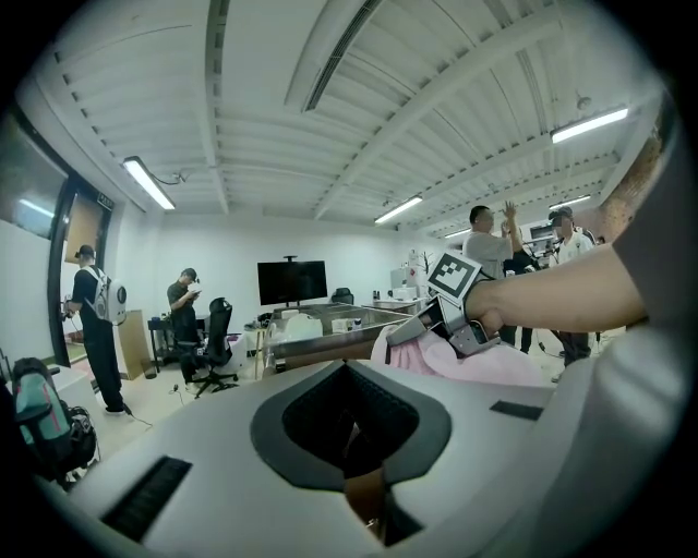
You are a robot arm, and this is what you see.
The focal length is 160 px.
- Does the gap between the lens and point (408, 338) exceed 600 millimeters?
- no
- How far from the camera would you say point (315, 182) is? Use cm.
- about 251.9 centimeters
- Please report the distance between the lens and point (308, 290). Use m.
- about 2.948 meters
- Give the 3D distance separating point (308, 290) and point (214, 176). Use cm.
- about 231.3 centimeters
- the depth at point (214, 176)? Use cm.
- about 161.5 centimeters
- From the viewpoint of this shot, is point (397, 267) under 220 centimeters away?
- no
